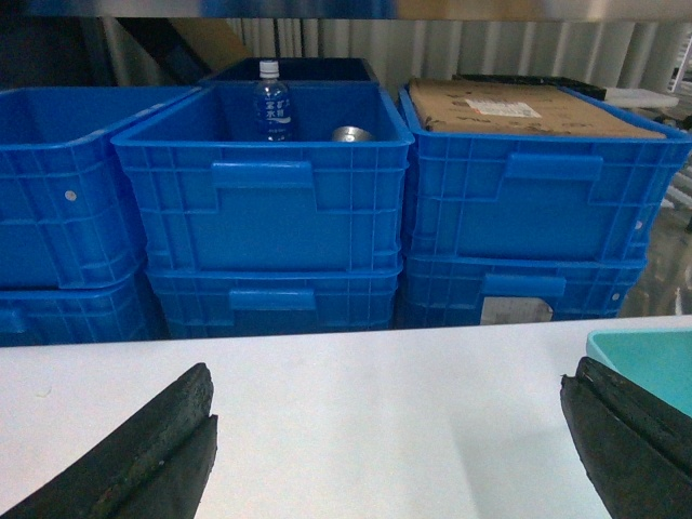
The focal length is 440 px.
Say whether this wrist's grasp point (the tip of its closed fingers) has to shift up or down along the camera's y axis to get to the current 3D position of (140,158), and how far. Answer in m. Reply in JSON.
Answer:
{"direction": "up", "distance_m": 0.139}

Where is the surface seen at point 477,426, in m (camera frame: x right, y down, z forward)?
(0.110, 0.142, 0.400)

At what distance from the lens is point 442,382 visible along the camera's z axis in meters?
0.45

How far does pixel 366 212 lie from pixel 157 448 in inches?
16.70

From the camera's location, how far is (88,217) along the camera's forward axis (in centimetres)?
45.0

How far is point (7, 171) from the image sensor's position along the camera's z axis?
41.8 cm

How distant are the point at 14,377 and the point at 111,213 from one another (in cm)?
19.4

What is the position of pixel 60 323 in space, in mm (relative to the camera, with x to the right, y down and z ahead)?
(-348, 61, 510)

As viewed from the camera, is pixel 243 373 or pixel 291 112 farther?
pixel 291 112

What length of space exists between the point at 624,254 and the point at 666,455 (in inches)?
22.01

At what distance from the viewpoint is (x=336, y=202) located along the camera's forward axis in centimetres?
48.1

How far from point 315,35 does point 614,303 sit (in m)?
1.60

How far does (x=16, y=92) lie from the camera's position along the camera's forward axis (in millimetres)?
691

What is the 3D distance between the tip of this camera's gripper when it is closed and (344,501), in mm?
284

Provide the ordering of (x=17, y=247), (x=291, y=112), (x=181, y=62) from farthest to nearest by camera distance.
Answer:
1. (x=181, y=62)
2. (x=291, y=112)
3. (x=17, y=247)

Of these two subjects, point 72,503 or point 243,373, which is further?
point 243,373

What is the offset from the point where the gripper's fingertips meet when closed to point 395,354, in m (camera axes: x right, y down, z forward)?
(0.033, 0.068, 0.382)

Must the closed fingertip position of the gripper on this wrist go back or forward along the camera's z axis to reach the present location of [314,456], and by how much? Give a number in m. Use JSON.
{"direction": "forward", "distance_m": 0.272}

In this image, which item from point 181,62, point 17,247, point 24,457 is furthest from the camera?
point 181,62

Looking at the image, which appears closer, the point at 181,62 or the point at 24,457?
the point at 24,457

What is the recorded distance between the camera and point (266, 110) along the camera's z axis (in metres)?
0.73

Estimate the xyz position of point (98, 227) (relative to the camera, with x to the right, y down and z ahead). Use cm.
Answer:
(-27.3, -4.7, 46.1)

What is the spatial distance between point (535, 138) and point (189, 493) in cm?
49.6

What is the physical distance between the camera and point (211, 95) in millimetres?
747

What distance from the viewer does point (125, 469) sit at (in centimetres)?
6.8

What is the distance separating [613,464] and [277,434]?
0.35m

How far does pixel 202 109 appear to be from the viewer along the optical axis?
701 millimetres
